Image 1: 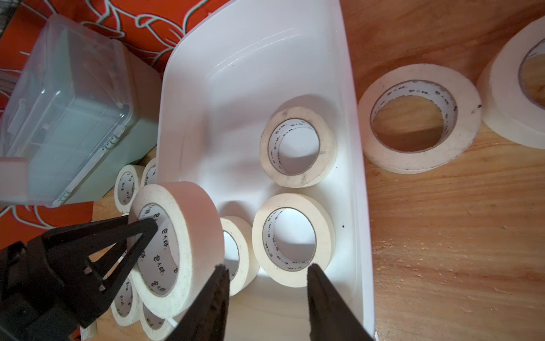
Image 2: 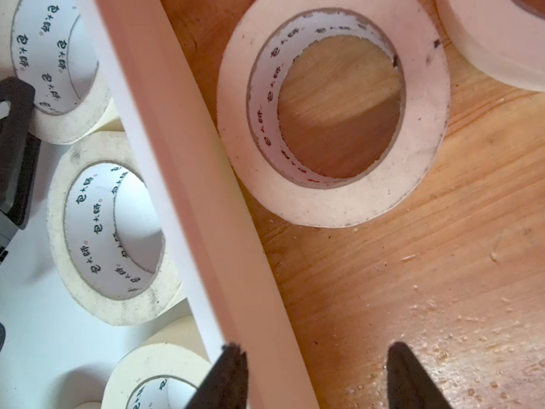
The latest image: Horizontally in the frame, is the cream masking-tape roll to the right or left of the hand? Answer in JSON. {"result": "left"}
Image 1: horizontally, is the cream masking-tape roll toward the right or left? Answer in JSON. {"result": "right"}
